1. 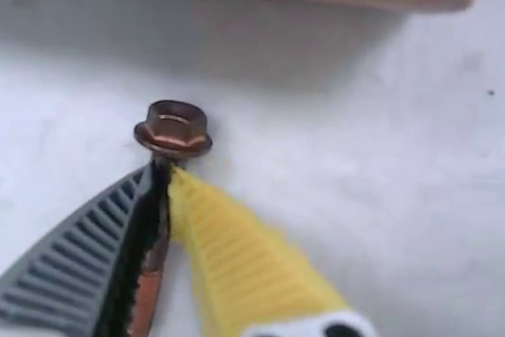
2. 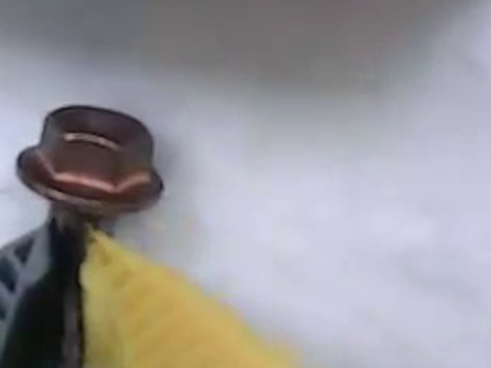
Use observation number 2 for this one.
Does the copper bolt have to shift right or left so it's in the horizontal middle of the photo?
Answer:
right
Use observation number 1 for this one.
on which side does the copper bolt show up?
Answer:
left
